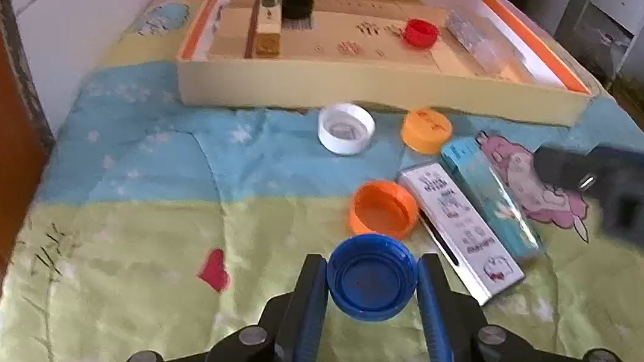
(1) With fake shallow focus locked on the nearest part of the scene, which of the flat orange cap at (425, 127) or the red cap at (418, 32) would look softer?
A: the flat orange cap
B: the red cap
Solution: B
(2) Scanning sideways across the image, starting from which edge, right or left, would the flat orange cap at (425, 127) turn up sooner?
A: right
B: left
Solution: A
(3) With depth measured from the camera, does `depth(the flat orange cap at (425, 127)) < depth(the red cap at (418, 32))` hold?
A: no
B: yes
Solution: B
